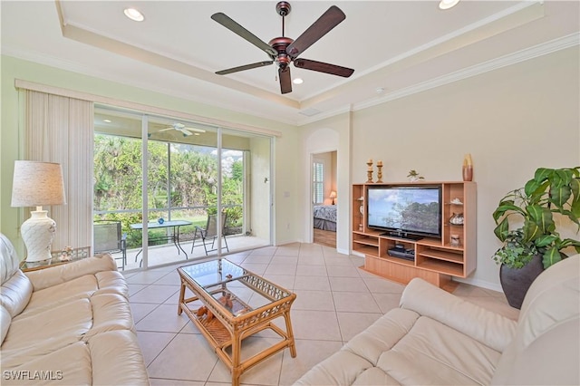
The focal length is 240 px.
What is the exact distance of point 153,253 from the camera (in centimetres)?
405

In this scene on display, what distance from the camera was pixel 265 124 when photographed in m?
4.84

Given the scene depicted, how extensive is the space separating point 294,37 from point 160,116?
7.72 ft

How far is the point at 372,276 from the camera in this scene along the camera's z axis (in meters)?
3.38

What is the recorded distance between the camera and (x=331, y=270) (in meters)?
3.61

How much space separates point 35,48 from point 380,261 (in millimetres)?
4933

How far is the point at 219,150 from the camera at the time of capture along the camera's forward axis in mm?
4332

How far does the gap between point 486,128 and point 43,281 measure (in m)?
4.77

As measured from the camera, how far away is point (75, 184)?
2967 millimetres

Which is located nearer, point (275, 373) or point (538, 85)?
point (275, 373)

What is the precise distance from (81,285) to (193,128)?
9.48 ft

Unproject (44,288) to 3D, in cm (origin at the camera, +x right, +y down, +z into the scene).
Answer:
(-195, 76, 188)

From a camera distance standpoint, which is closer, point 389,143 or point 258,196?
point 389,143

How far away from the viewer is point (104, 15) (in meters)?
2.31

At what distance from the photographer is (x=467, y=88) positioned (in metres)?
3.06

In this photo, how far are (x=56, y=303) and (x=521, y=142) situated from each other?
4591 millimetres

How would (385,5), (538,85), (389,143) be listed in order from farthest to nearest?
1. (389,143)
2. (538,85)
3. (385,5)

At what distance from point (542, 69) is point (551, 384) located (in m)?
3.37

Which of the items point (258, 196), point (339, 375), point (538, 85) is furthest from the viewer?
point (258, 196)

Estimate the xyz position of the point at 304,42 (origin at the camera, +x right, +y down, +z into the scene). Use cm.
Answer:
(11, -118, 184)

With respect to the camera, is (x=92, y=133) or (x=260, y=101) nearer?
(x=92, y=133)

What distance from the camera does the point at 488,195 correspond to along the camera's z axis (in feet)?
9.53

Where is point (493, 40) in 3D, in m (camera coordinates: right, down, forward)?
(2.05, -1.54, 2.38)
